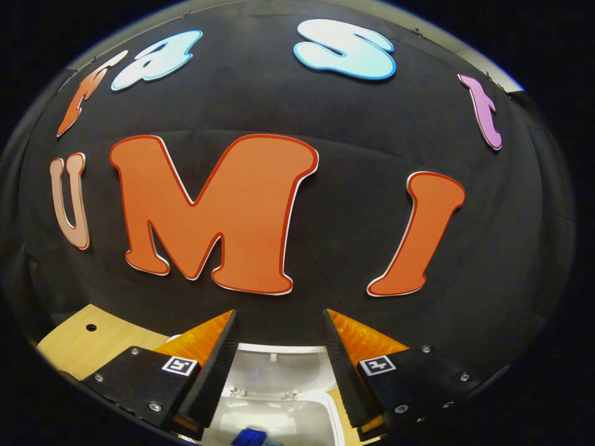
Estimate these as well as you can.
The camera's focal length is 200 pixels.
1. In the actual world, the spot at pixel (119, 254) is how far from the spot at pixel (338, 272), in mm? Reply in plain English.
Straight-line distance, the spot at pixel (119, 254) to the spot at pixel (338, 272): 437 millimetres.
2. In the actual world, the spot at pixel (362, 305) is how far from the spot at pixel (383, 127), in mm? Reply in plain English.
Straight-line distance, the spot at pixel (362, 305) to the spot at pixel (383, 127): 369 millimetres.
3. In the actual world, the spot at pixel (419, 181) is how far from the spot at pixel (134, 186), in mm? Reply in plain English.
Straight-line distance, the spot at pixel (419, 181) to the spot at pixel (134, 186): 452 millimetres.
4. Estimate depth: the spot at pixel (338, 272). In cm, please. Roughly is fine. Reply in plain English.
The camera is separated from the spot at pixel (338, 272) by 32 centimetres.
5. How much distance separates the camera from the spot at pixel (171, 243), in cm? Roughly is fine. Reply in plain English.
The spot at pixel (171, 243) has a depth from the camera of 28 centimetres.
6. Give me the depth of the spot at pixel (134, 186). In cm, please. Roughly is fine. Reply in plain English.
The spot at pixel (134, 186) lies at roughly 23 centimetres from the camera.
